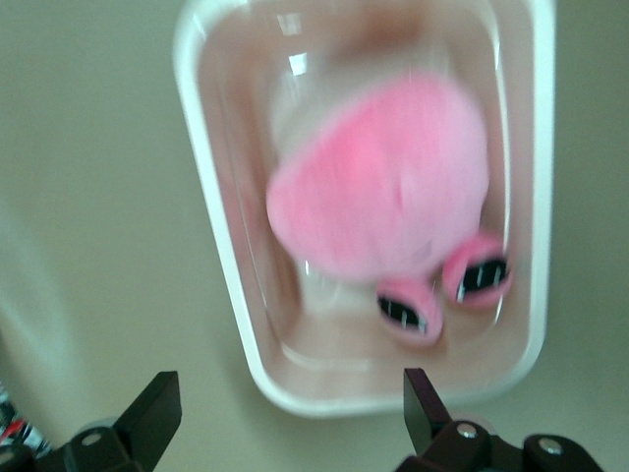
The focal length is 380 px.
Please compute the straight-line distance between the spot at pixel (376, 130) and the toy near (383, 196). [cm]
~4.7 centimetres
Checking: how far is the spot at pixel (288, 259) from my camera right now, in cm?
Its depth is about 40.5 centimetres.
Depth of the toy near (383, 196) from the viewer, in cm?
Somewhere near 27.7 centimetres.
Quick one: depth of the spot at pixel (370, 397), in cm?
Looks like 32.9 centimetres.
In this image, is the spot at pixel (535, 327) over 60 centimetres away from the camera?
No.
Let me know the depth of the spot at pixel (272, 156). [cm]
It's about 38.4 centimetres away.
